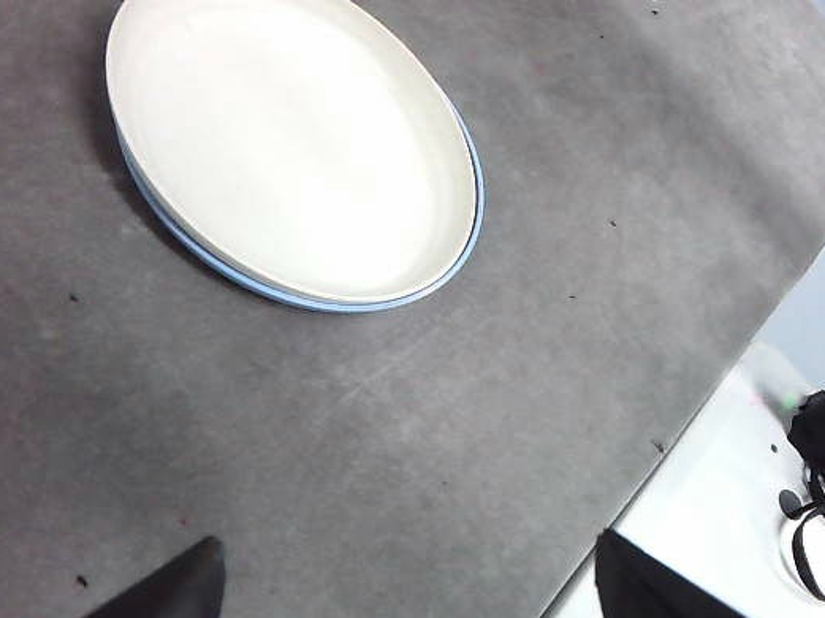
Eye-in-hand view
**Question:** I need the approach-axis distance from the fingertips to the white plate near (290, 143).
1) 12.3 inches
2) 27.2 inches
3) 18.3 inches
4) 8.3 inches
**Answer:** 1

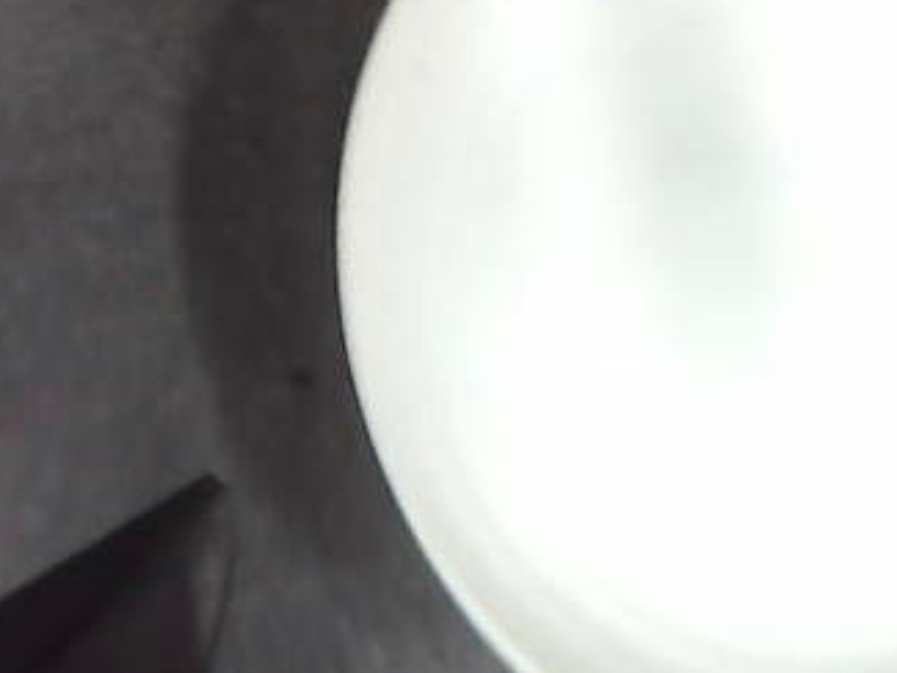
**Question:** I need the approach-axis distance from the fingertips to the white plate near (834, 271).
1) 5.4 inches
2) 1.2 inches
3) 11.5 inches
4) 2.5 inches
**Answer:** 1

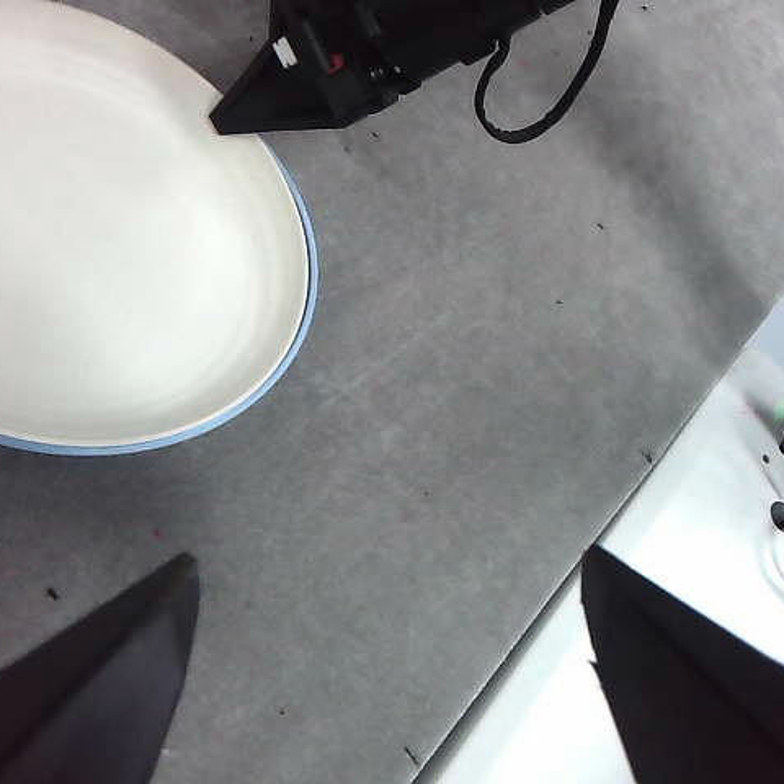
**Question:** I need the approach-axis distance from the fingertips to the white plate near (72, 229).
1) 4.3 inches
2) 8.0 inches
**Answer:** 2

